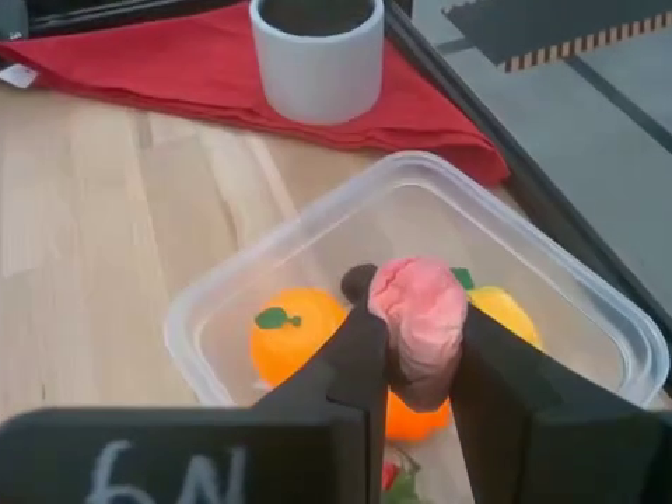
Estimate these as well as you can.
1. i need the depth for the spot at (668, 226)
1.304 m
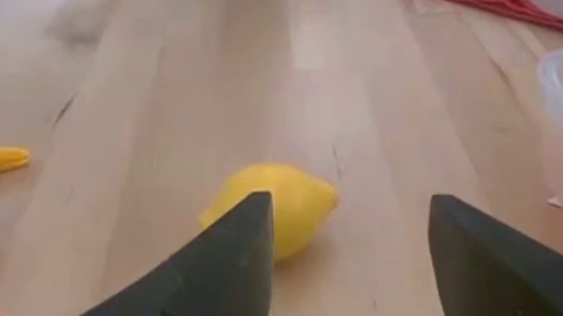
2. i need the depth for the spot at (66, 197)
0.279 m
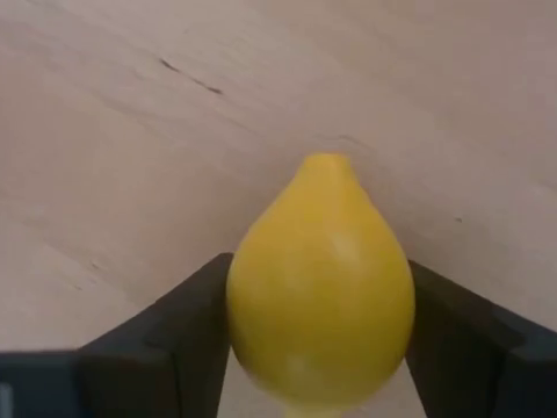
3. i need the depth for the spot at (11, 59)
0.117 m
